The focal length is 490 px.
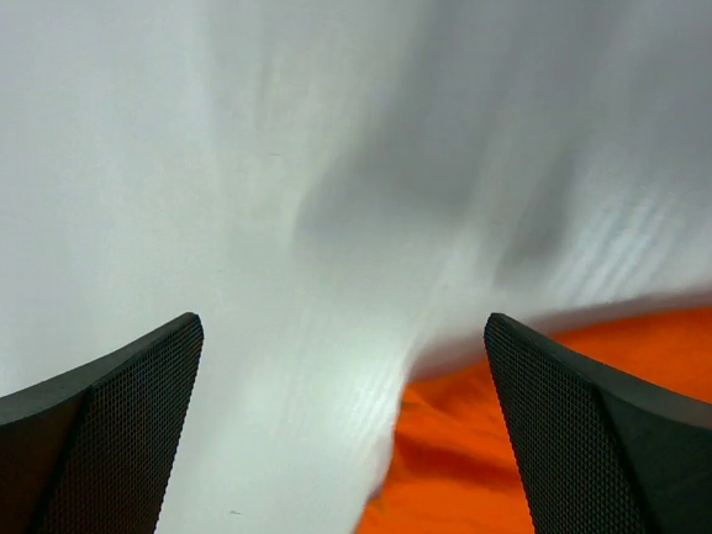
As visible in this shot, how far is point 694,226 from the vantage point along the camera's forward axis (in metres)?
0.134

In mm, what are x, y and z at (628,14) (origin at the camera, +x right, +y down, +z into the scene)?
(65, -60, 114)

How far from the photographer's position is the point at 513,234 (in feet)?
0.492

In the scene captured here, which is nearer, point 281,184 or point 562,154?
point 562,154

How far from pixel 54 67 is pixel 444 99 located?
134 millimetres

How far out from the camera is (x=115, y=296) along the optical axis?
0.215 m

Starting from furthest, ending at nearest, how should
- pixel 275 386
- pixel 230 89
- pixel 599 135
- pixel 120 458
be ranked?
pixel 275 386 → pixel 230 89 → pixel 599 135 → pixel 120 458

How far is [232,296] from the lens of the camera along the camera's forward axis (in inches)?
7.68

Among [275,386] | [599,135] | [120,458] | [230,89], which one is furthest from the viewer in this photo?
[275,386]

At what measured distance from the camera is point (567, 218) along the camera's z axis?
14.3 cm

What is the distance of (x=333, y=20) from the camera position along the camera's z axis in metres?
0.133

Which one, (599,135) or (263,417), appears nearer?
(599,135)

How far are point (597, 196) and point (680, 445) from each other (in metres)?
0.087

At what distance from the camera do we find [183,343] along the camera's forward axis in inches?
5.40

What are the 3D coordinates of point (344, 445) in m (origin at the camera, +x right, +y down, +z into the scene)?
(-0.005, 0.082, 0.222)

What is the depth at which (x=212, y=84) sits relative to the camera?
15.2cm

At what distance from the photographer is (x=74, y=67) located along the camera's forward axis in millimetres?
163

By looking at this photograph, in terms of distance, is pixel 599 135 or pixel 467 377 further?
pixel 467 377

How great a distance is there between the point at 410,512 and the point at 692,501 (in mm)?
183

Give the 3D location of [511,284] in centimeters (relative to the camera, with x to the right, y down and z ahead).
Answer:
(5.1, 0.6, 15.8)

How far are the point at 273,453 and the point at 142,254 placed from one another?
11.6 centimetres

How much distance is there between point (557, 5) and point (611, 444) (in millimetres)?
100

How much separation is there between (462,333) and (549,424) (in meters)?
0.065
